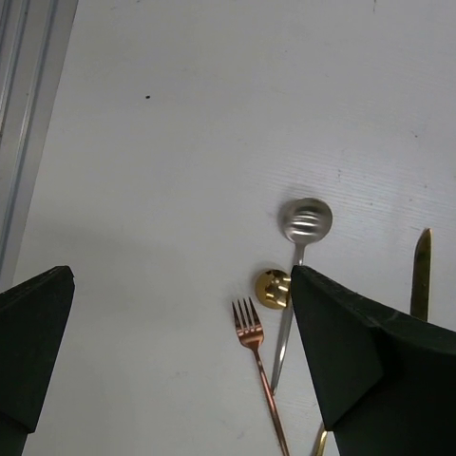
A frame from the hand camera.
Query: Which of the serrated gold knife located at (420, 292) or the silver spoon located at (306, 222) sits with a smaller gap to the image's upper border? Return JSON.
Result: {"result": "the silver spoon"}
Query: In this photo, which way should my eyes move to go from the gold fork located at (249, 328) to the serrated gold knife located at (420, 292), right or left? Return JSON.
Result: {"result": "right"}
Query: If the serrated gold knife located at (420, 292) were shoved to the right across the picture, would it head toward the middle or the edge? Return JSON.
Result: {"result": "the edge"}
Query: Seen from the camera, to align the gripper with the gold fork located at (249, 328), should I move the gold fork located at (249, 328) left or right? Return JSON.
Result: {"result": "left"}
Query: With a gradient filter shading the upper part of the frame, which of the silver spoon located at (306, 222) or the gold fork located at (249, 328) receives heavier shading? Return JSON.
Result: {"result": "the silver spoon"}
